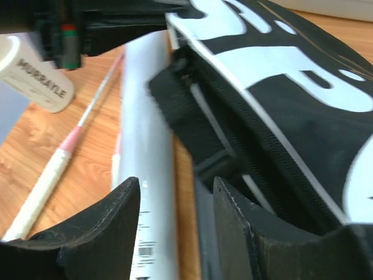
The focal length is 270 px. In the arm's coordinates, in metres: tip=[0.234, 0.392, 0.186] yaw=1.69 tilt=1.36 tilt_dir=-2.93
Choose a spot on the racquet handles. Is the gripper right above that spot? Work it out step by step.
Racquet handles: at (53, 172)
Spot straight below the gripper: (237, 234)
Error right in the picture ~ -0.262 m
Error up in the picture ~ 0.105 m
Picture right, in the arm's axes = (cos(yaw), sin(yaw)) = (cos(1.69), sin(1.69)) = (-0.119, 0.993)
Picture up, in the arm's axes = (-sin(yaw), cos(yaw)) = (-0.993, -0.119)
Move = error right * picture right + error up * picture up = -0.262 * (-0.119, 0.993) + 0.105 * (-0.993, -0.119) = (-0.073, -0.273) m
Target = tip + move = (0.234, 0.392) + (-0.073, -0.273) = (0.161, 0.119) m
Distance to move = sqrt((-0.073)**2 + (-0.273)**2) = 0.283 m
Lined up (within 0.02 m)? 0.283 >= 0.02, so no
